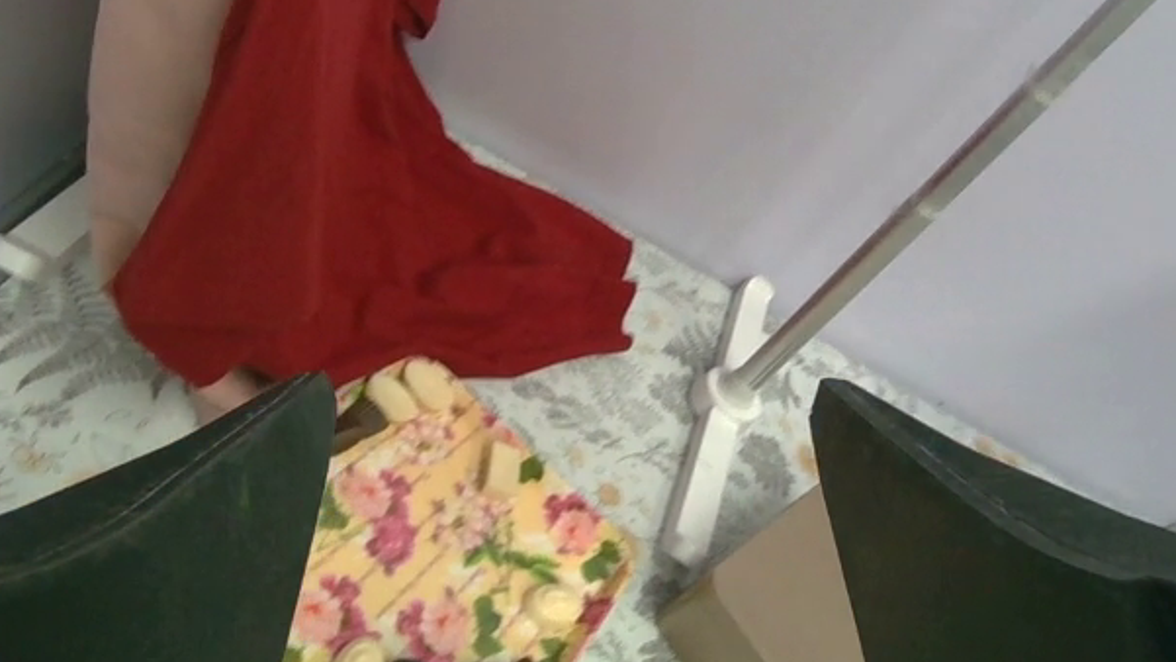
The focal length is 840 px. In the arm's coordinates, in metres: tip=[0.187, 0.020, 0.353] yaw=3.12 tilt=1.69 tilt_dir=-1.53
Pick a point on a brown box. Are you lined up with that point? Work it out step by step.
Brown box: pixel (760, 627)
Going straight down, the gripper lands: below the image
Error right in the image ≈ 0.269 m
Error up in the image ≈ 0.141 m
Image right, in the arm's axes = (cos(yaw), sin(yaw)) = (cos(3.12), sin(3.12)) = (-1.000, 0.022)
Image up, in the arm's axes = (-sin(yaw), cos(yaw)) = (-0.022, -1.000)
Move = error right · image right + error up · image up = 0.269 · (-1.000, 0.022) + 0.141 · (-0.022, -1.000) = (-0.272, -0.135) m
New position = tip + move = (0.187, 0.020) + (-0.272, -0.135) = (-0.085, -0.115) m
Length of the move = √((-0.272)² + (-0.135)²) = 0.304 m
Lined up (within 0.02 m)? 0.304 ≥ 0.02, so no
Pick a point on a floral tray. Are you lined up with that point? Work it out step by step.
Floral tray: pixel (431, 555)
Going straight down, the gripper lands: below the image
Error right in the image ≈ 0.076 m
Error up in the image ≈ 0.167 m
Image right, in the arm's axes = (cos(yaw), sin(yaw)) = (cos(3.12), sin(3.12)) = (-1.000, 0.022)
Image up, in the arm's axes = (-sin(yaw), cos(yaw)) = (-0.022, -1.000)
Move = error right · image right + error up · image up = 0.076 · (-1.000, 0.022) + 0.167 · (-0.022, -1.000) = (-0.080, -0.165) m
New position = tip + move = (0.187, 0.020) + (-0.080, -0.165) = (0.107, -0.145) m
Length of the move = √((-0.080)² + (-0.165)²) = 0.183 m
Lined up (within 0.02 m)? 0.183 ≥ 0.02, so no
